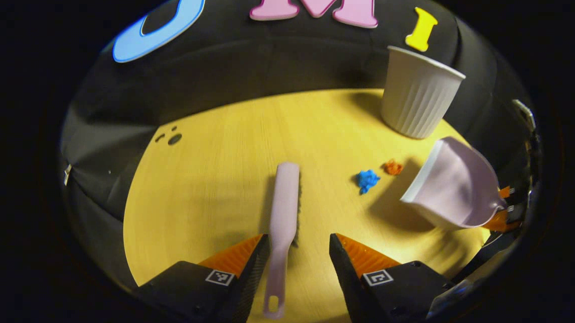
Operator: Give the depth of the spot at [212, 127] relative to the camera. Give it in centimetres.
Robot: approx. 39.0 cm
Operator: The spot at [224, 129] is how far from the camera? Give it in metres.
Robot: approx. 0.377 m
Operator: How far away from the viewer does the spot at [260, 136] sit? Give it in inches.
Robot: approx. 13.7 in
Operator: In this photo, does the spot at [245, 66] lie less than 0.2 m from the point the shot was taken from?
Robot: no
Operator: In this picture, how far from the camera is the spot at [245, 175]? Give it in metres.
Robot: approx. 0.285 m
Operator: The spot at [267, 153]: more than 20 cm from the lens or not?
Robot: yes
